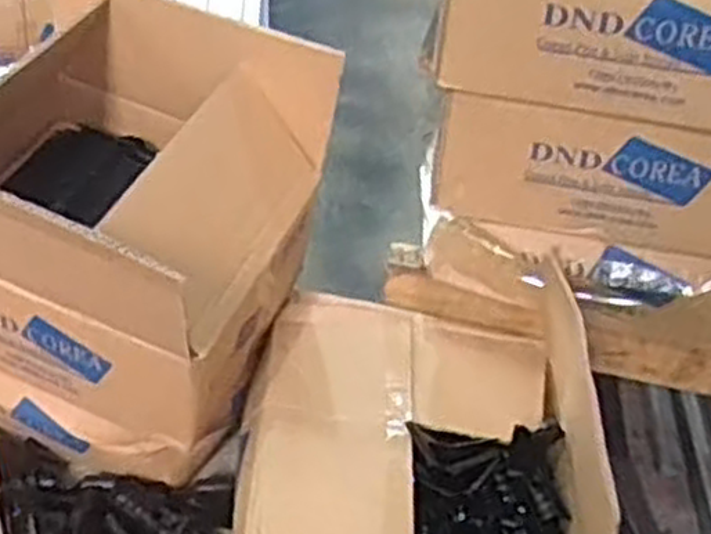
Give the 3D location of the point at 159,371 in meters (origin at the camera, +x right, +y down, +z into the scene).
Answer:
(-0.162, 0.086, 0.818)

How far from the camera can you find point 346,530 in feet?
2.683

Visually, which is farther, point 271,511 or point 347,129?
point 347,129

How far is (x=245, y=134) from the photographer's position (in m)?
0.896

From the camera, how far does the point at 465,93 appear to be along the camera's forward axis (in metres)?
0.846

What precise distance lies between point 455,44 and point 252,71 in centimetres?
19.6

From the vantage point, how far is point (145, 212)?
31.15 inches

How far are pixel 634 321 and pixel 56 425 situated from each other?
0.568 m

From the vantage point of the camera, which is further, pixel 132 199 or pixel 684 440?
pixel 684 440

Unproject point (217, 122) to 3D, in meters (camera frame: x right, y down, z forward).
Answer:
(-0.121, -0.127, 0.869)

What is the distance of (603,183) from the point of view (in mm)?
875

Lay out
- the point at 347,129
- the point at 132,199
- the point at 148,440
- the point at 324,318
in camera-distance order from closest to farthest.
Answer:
the point at 132,199
the point at 148,440
the point at 324,318
the point at 347,129

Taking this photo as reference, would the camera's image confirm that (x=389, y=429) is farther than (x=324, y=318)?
No

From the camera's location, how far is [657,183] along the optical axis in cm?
86.7

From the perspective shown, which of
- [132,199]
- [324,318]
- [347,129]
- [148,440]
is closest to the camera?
[132,199]

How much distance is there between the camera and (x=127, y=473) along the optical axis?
3.106 ft

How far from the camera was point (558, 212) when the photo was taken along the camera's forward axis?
0.900 meters

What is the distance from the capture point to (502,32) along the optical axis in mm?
802

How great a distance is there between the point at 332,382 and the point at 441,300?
18.1 centimetres

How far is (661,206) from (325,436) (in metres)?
0.354

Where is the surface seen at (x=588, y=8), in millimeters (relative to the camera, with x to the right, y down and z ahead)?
(175, -195, 766)

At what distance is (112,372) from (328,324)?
0.812 feet

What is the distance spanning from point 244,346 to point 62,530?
0.768ft
